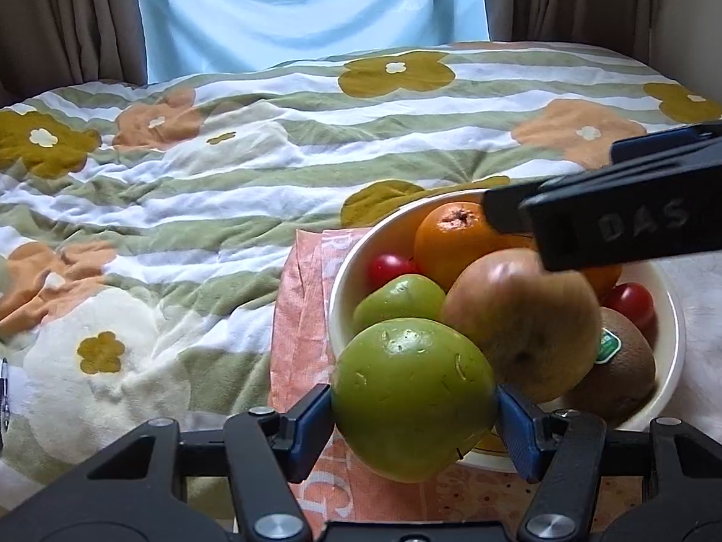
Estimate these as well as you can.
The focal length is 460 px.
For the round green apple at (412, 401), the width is 4.7 cm.
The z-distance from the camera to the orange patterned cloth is 26.6 cm.
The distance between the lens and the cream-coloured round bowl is 21.5 cm.
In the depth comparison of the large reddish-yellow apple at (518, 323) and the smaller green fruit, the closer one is the large reddish-yellow apple.
